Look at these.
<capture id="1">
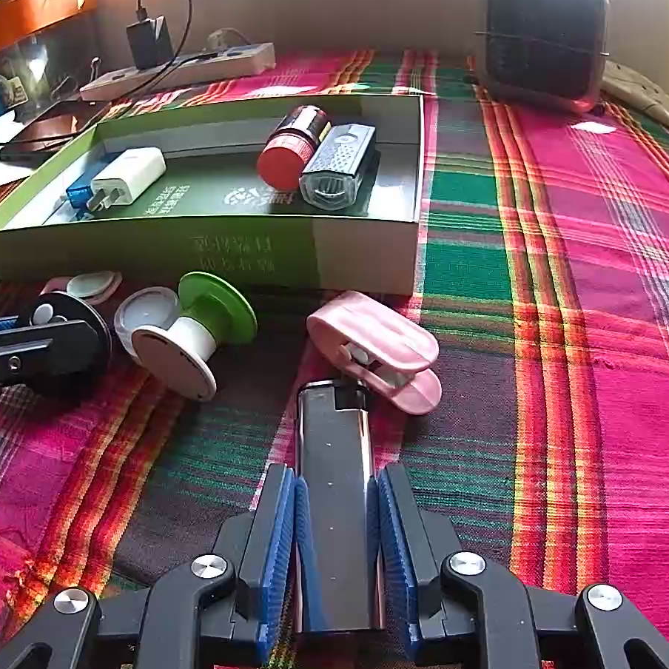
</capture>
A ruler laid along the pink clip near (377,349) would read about 4.7 cm.
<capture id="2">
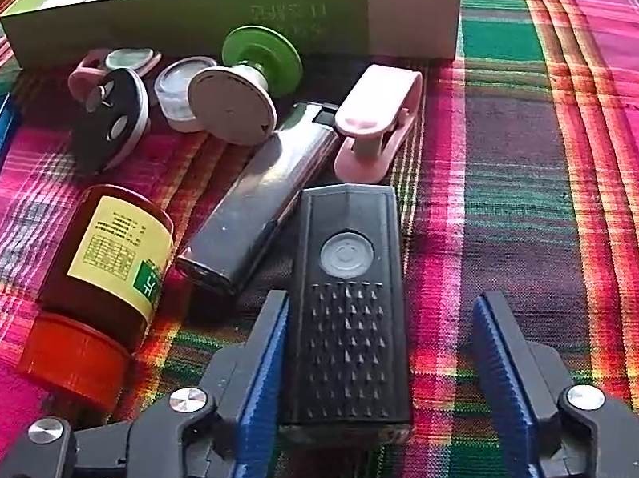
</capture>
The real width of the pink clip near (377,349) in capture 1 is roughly 2.5 cm.
